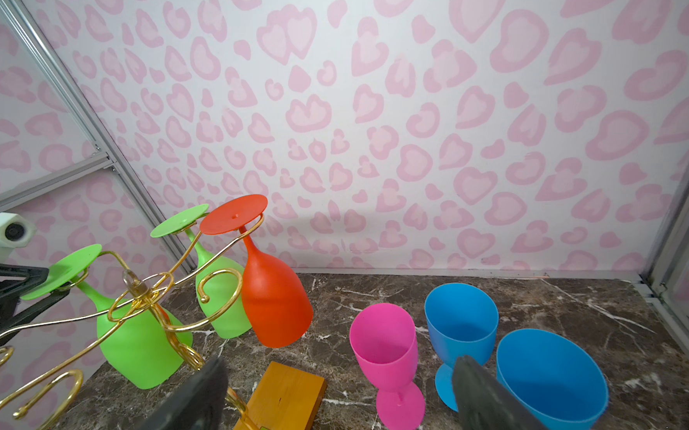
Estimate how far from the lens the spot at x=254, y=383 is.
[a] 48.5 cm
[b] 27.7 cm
a
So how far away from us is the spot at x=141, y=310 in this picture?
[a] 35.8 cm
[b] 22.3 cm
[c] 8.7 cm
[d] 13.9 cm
b
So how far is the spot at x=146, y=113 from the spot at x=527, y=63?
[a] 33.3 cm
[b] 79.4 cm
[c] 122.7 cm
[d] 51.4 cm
b
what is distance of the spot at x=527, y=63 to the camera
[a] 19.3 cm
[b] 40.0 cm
b
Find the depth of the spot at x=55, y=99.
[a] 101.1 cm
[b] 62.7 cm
b
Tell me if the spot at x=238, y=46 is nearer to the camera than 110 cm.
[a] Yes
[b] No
a
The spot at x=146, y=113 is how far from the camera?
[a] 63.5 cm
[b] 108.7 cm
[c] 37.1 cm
a
